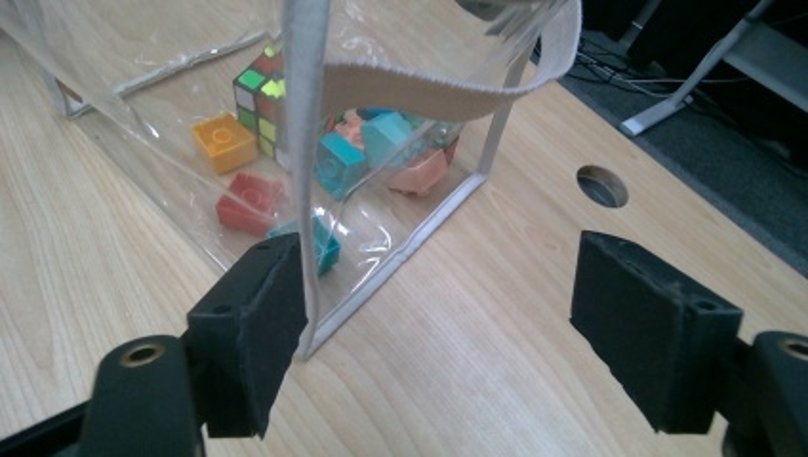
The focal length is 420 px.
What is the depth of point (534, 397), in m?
0.246
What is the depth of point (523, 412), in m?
0.239
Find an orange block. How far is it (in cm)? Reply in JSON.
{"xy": [225, 139], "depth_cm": 28.0}
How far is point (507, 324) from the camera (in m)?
0.269
